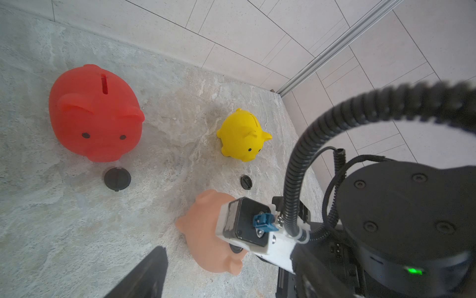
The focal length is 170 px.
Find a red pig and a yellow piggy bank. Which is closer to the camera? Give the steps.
Red pig: at (96, 115), depth ≈ 19.2 cm
Yellow piggy bank: at (242, 134), depth ≈ 37.3 cm
Compare the depths: 19.2 < 37.3
Closer: red pig
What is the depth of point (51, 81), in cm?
25.5
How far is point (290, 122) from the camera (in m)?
0.768
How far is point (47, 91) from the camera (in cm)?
24.8
